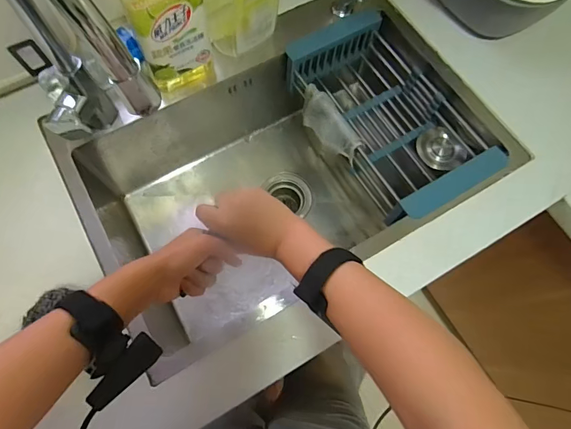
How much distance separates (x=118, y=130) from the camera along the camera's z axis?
24.28 inches

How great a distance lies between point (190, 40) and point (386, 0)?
1.244ft

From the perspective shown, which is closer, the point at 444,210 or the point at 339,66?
the point at 444,210

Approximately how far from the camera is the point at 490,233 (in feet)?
1.857

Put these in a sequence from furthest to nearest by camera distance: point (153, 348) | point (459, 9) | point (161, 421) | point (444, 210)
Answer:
point (459, 9) > point (444, 210) > point (161, 421) > point (153, 348)

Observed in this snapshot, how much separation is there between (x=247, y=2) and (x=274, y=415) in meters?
0.578

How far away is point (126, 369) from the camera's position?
1.117 feet

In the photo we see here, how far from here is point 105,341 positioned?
32.7cm

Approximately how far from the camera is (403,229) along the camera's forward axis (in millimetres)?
560

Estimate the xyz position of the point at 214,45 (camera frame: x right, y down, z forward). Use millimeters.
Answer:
(-120, -285, 638)

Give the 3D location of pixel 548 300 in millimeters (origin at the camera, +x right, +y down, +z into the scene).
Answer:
(560, 182, 850)

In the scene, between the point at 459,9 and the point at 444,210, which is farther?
the point at 459,9

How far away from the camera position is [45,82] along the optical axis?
553 mm

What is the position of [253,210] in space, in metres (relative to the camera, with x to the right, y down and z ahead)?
(-0.033, -0.004, 0.388)

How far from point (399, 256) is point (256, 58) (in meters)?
0.420

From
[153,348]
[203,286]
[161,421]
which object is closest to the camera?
[153,348]

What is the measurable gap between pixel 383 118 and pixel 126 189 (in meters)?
0.504

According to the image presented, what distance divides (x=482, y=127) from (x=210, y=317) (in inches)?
22.06

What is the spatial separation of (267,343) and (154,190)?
410mm

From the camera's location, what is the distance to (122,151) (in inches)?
25.65

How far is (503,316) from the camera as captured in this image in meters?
1.073

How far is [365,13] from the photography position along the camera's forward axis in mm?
692

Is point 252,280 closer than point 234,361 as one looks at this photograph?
No
